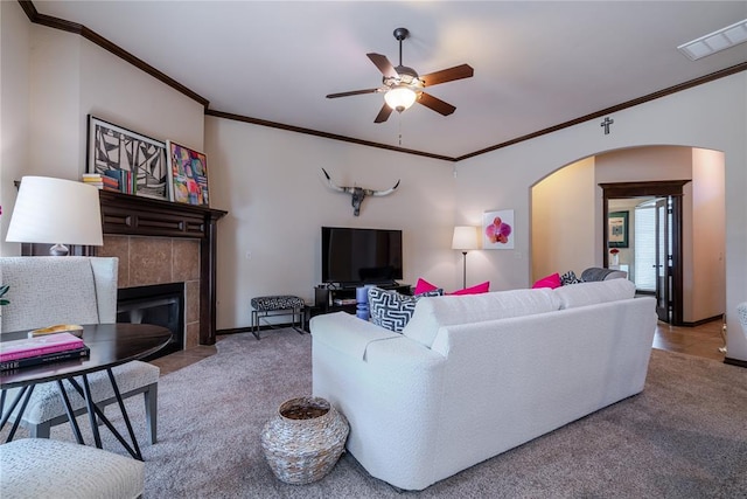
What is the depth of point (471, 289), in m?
2.227
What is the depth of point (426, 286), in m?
2.318
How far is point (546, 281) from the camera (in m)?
2.735
